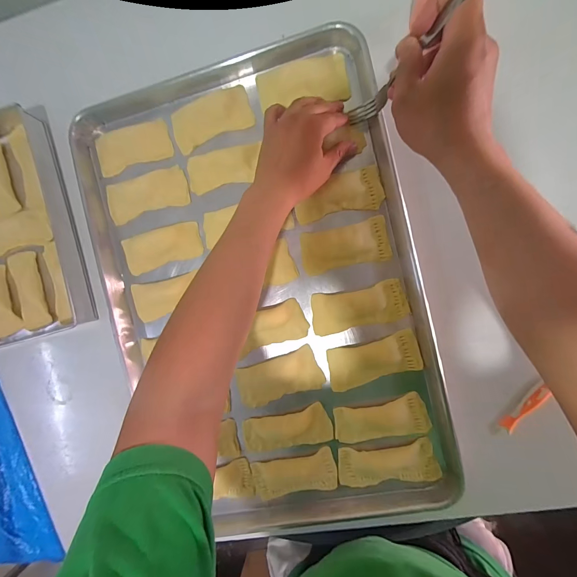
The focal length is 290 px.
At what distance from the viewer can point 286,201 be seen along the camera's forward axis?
31.2 cm

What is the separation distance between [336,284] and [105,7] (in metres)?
0.935

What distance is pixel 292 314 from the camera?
38.7 centimetres

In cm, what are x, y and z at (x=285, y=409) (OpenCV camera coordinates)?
(-0.5, 16.8, 40.9)

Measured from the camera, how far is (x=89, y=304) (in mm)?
423

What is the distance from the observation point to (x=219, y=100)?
0.386m

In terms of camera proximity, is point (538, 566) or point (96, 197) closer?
point (96, 197)

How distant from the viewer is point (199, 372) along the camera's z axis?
0.247 meters

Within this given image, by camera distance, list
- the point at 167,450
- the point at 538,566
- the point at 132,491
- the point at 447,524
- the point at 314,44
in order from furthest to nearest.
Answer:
the point at 538,566, the point at 447,524, the point at 314,44, the point at 167,450, the point at 132,491

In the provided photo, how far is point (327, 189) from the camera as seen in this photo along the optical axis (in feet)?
1.218

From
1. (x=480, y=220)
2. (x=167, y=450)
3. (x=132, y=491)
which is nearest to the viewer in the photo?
(x=132, y=491)

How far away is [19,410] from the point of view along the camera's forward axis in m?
0.467

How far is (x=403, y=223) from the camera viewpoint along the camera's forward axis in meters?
0.354

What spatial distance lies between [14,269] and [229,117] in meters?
0.400

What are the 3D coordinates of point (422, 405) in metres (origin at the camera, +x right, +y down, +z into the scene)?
(0.171, 0.149, 0.374)

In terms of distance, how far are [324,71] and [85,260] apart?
1.380 feet

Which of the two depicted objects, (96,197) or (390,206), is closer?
(390,206)

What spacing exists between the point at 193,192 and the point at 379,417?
15.45 inches

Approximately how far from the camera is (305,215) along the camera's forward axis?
0.383 metres

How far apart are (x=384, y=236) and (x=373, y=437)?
0.265m

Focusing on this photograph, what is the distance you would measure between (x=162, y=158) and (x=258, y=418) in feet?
1.271

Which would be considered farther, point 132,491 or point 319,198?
point 319,198

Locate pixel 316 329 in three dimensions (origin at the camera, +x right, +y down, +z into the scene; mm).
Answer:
(37, 55, 393)
